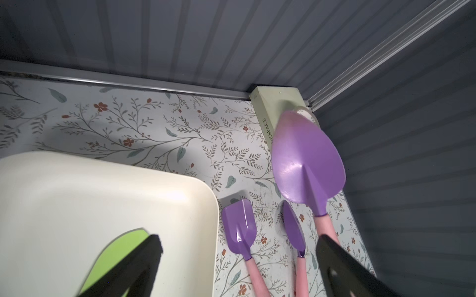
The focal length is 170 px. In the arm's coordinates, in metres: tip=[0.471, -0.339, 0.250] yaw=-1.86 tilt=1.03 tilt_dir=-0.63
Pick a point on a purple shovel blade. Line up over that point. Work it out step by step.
Purple shovel blade: pixel (237, 213)
Spot straight below the gripper: (169, 240)
Offset right in the picture ~ 0.113 m
Offset up in the picture ~ 0.043 m
Picture right, in the arm's axes = (cos(yaw), sin(yaw)) = (cos(-1.86), sin(-1.86)) = (-0.285, -0.958)
Picture up, in the arm's axes = (-sin(yaw), cos(yaw)) = (0.958, -0.285)
Move = offset right * picture right + offset up * picture up = 0.113 * (-0.285, -0.958) + 0.043 * (0.958, -0.285) = (0.009, -0.121) m
New position = tip + move = (0.471, -0.339) + (0.009, -0.121) = (0.480, -0.460) m
Length of the move = sqrt(0.009**2 + (-0.121)**2) = 0.121 m
Already lined up (within 0.02 m)? 0.121 >= 0.02, so no
